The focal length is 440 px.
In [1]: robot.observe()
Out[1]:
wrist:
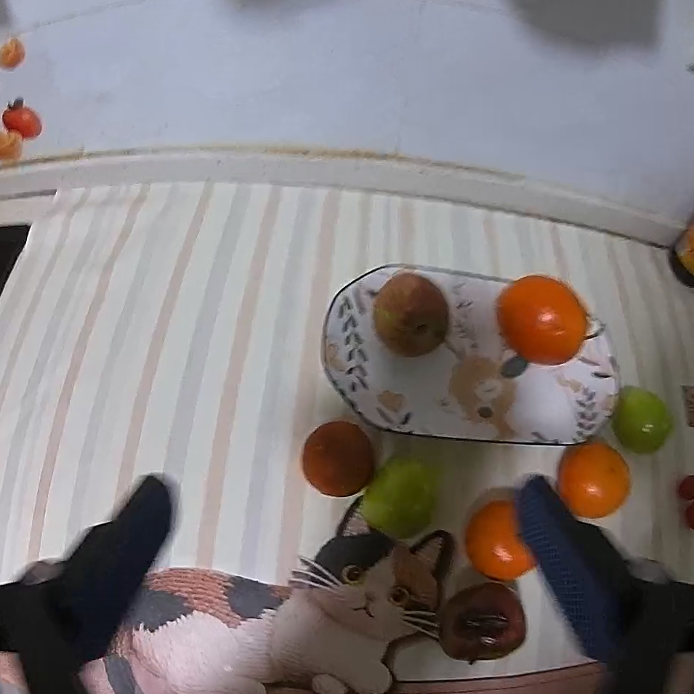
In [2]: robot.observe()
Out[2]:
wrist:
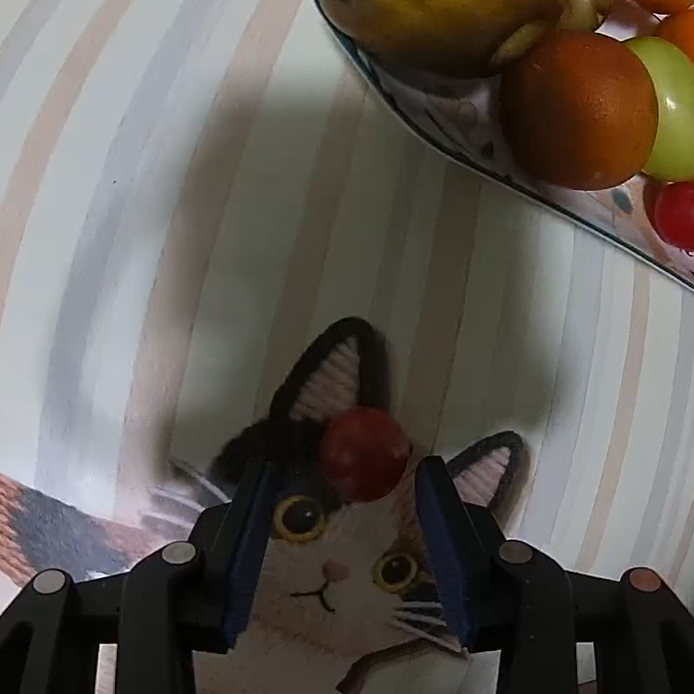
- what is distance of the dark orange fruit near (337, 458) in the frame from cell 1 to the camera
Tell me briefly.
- 29.9 cm.
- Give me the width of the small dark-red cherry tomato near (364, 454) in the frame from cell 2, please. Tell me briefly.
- 2.7 cm
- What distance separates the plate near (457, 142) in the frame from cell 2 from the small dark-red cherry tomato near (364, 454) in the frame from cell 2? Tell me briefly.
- I get 9.5 cm.
